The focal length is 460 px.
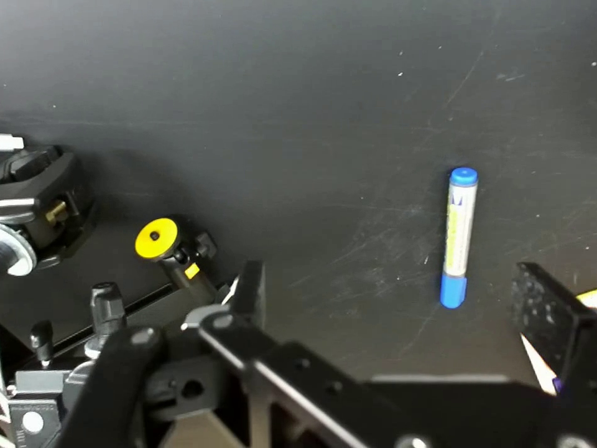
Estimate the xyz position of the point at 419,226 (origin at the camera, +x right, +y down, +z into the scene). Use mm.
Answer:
(96, 2, 361)

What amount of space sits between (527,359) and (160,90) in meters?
0.412

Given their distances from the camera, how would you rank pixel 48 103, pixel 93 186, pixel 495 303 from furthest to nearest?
1. pixel 495 303
2. pixel 93 186
3. pixel 48 103

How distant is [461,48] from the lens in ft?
0.939

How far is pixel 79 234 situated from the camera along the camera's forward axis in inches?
12.57

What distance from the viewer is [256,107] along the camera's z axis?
12.30 inches

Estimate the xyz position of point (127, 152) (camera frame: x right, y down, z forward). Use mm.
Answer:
(-125, -53, 336)

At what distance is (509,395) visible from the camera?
91 millimetres

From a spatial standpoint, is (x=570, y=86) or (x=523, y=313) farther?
(x=570, y=86)

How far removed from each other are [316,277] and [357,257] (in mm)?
41

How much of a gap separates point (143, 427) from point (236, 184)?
26.9cm

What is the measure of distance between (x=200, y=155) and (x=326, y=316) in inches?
7.52

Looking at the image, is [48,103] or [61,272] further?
[61,272]

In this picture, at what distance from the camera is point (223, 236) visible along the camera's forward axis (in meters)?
0.376

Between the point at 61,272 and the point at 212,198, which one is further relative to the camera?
the point at 61,272

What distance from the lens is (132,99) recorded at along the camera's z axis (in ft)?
1.027

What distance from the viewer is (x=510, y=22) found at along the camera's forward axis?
0.908 ft

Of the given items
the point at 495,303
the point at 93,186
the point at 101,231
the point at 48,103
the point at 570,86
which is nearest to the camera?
the point at 570,86

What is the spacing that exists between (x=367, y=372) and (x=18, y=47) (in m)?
0.406

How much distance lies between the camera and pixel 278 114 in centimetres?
31.4

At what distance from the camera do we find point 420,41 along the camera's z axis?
0.935ft

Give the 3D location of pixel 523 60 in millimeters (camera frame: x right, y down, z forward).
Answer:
(143, -104, 288)

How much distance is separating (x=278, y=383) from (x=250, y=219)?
283 millimetres
